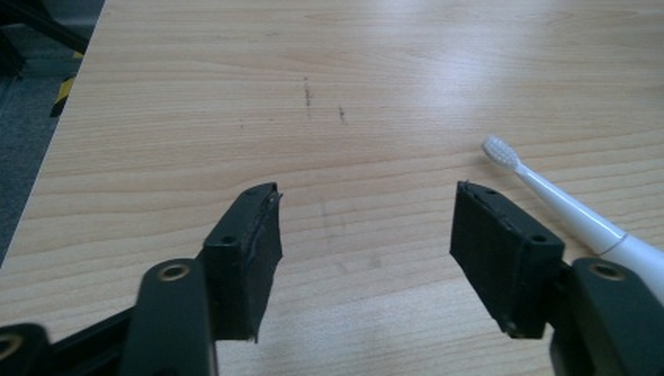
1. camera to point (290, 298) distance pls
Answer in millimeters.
151 millimeters.
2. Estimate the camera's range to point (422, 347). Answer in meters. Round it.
Point (422, 347) sits about 0.14 meters away.
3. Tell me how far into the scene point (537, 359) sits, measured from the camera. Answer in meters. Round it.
Maybe 0.14 meters.
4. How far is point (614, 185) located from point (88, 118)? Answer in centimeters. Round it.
Roughly 32 centimeters.
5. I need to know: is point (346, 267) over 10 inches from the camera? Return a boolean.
False
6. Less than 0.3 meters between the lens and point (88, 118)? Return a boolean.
True
